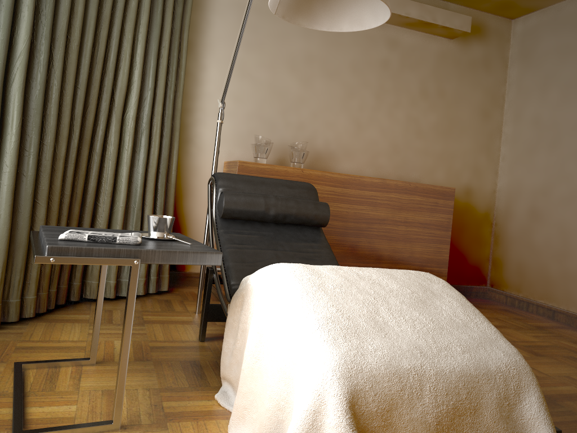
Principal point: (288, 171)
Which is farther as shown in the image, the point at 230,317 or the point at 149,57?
the point at 149,57

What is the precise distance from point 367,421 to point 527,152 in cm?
361

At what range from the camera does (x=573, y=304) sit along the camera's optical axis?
357cm

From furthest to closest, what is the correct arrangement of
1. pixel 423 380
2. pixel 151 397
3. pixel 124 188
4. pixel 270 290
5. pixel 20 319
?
pixel 124 188, pixel 20 319, pixel 151 397, pixel 270 290, pixel 423 380

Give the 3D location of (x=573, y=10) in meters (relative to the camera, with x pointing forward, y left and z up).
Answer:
(3.86, -2.21, 1.25)

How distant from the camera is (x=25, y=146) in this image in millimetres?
2260

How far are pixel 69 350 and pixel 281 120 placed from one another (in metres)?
2.20

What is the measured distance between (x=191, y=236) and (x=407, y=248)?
154cm

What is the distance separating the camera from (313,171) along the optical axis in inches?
131

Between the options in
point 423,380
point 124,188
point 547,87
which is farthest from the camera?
point 547,87

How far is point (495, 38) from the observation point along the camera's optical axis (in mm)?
4389

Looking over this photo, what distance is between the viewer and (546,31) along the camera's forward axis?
4.08 meters

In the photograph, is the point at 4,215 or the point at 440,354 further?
the point at 4,215

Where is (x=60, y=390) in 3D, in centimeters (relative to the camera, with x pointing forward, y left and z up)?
(165, 76, -72)

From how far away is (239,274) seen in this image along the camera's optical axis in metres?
2.11

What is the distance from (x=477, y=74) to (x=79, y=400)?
391 cm

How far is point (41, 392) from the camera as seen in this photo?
5.31 feet

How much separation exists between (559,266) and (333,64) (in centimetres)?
228

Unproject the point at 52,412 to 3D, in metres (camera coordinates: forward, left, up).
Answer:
(1.50, 0.71, -0.72)

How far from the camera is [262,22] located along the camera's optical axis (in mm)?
3668

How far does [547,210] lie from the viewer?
3.87 meters

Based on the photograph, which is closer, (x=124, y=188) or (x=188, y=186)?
(x=124, y=188)

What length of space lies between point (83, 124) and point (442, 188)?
2482 mm
